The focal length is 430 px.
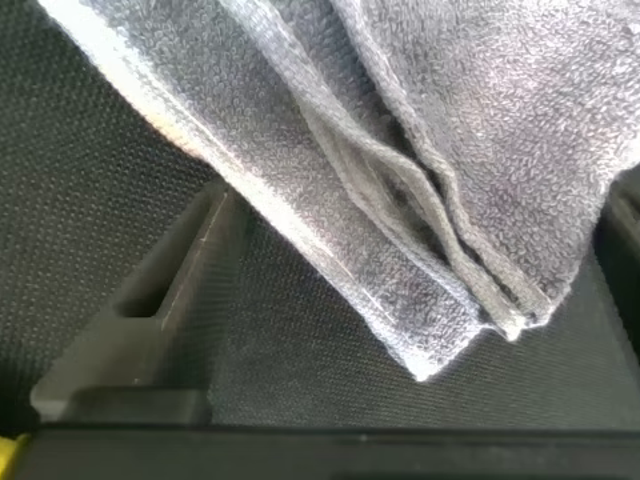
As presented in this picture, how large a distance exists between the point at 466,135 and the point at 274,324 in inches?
2.72

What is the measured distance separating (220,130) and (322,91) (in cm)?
2.3

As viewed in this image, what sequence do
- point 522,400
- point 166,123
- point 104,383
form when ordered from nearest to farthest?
point 104,383 → point 166,123 → point 522,400

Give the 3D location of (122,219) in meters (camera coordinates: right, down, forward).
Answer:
(-0.043, -0.005, 0.098)

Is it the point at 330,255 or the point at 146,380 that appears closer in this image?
the point at 146,380

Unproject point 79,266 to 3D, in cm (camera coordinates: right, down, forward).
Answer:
(-5.2, 0.6, 9.7)

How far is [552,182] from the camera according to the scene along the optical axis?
10.1 centimetres

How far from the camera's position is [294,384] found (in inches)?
4.79

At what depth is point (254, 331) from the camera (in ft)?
0.377

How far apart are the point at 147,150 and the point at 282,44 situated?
0.122ft

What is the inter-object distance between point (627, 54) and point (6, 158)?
0.145m

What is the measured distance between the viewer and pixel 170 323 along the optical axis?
7.4cm

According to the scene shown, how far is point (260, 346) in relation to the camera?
0.116 metres

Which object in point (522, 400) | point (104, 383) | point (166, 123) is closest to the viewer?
point (104, 383)

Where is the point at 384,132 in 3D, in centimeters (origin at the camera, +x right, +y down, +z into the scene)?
(1.5, -2.4, 9.7)

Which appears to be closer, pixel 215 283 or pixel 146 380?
pixel 146 380

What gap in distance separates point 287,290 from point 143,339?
1.95 inches

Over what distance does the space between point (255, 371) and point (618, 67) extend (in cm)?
12.3

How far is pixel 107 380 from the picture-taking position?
0.214 ft

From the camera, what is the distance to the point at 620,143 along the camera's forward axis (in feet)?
0.334

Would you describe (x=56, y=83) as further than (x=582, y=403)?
No

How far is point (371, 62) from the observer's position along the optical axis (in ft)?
0.304

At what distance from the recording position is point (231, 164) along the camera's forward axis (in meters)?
0.089
